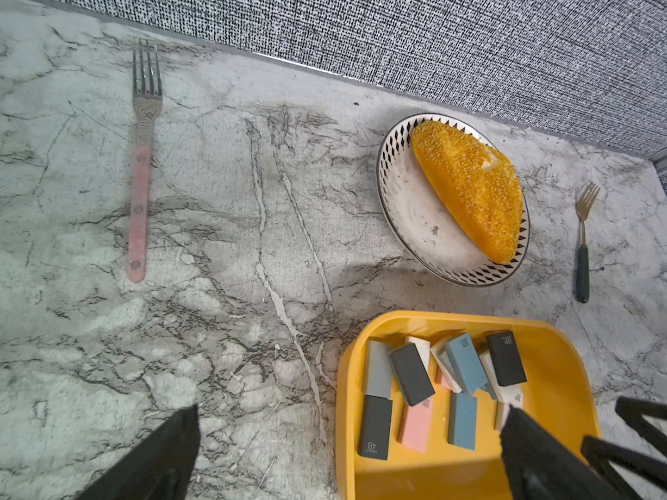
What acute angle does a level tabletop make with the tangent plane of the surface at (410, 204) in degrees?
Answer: 1
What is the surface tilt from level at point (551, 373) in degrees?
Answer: 82
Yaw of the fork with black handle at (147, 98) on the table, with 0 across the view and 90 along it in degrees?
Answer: 80
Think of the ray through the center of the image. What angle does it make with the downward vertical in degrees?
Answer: 26
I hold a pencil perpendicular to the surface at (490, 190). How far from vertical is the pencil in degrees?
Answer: 21
